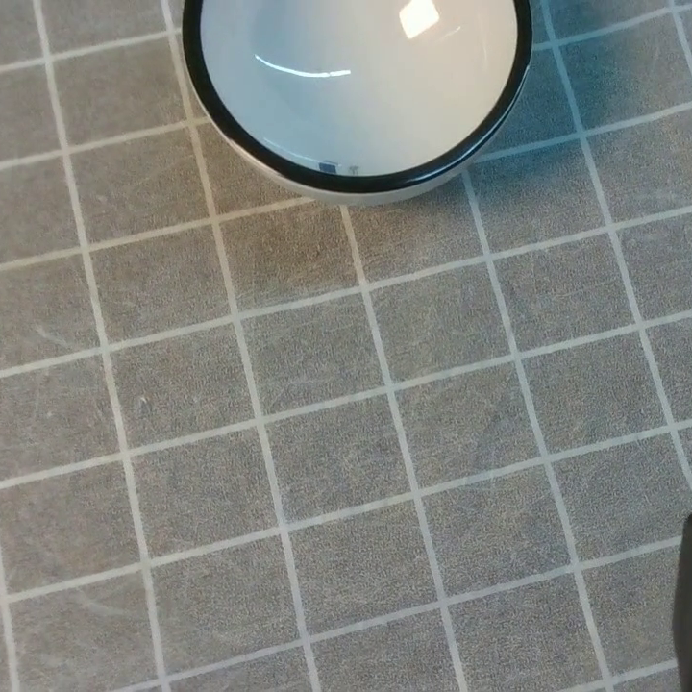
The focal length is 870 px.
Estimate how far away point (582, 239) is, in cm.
32.7
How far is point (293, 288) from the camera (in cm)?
31.9
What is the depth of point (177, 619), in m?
0.297
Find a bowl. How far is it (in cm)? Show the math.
Position in the image: (358, 89)
Edge pixels: (201, 102), (514, 102)
Size in pixels = 514 - 201 = 313 px
True size ≈ 10.0 cm
Distance = focal length · true size / size in pixels = 870 · 10.0 / 313 = 27.8 cm
